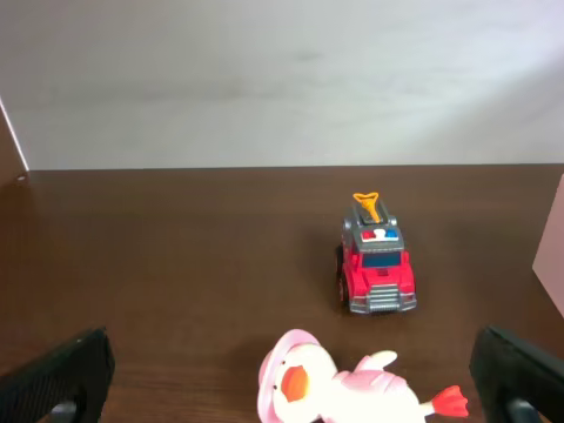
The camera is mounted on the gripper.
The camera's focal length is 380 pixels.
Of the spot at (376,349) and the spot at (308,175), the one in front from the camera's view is the spot at (376,349).
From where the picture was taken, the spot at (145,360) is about 0.311m away.
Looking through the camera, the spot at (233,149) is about 0.637m away.
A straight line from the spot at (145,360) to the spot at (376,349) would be 0.187m long.
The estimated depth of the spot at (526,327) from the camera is 0.305m.
